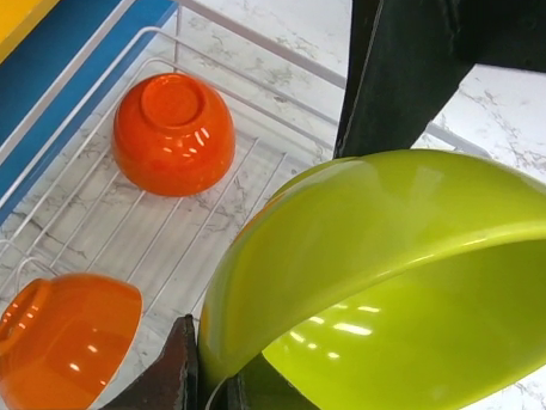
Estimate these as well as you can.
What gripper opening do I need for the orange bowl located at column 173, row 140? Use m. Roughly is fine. I'd put it at 0.10 meters.
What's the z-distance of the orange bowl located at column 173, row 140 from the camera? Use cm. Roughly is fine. The depth is 37 centimeters.
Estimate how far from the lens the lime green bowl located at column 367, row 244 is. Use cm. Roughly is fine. 9 centimeters from the camera.
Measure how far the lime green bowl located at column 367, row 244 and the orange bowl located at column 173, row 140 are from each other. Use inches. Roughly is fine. Around 12 inches.
